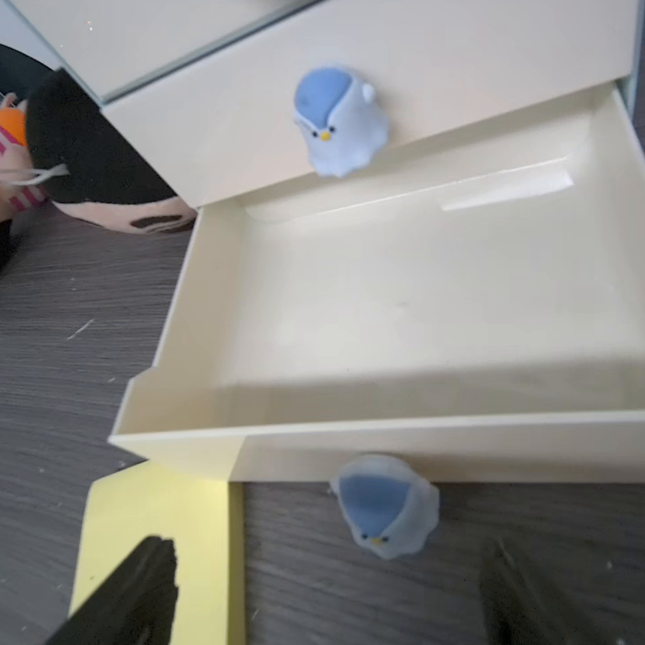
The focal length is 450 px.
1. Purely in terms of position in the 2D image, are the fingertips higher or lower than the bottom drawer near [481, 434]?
lower
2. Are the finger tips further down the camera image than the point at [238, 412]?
yes
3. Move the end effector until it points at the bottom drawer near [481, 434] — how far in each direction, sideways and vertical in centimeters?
right by 3 cm, then up by 1 cm
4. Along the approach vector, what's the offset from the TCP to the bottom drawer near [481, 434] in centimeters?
2 cm
